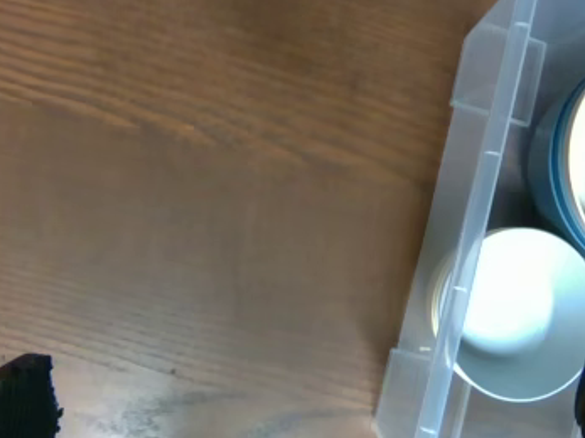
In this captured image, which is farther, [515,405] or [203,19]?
[515,405]

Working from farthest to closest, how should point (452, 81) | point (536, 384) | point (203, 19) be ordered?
point (452, 81) > point (203, 19) > point (536, 384)

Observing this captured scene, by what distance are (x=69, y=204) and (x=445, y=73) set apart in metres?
0.32

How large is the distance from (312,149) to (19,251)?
0.23m

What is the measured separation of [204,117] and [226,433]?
0.24 metres

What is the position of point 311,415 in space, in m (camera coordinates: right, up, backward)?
(0.015, -0.154, -0.440)

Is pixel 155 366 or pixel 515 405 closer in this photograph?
pixel 155 366

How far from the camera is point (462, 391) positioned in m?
0.45

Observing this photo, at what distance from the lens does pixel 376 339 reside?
0.45 m

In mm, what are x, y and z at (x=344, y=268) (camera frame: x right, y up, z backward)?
(42, -40, -444)

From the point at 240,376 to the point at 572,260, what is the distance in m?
0.26

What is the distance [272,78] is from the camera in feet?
1.43

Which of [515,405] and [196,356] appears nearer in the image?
[196,356]

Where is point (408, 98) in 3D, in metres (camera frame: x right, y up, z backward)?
(0.097, 0.101, -0.452)

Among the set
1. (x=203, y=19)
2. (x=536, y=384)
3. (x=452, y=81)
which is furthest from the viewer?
(x=452, y=81)

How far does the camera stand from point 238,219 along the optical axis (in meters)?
0.43

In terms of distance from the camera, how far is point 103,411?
16.38 inches

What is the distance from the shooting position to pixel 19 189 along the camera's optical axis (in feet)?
1.33

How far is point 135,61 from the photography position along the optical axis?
41.8cm

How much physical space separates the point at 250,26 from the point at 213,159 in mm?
112

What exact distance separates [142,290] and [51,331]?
7.1 centimetres

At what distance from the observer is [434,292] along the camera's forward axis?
1.306 ft

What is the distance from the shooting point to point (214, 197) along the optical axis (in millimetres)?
428
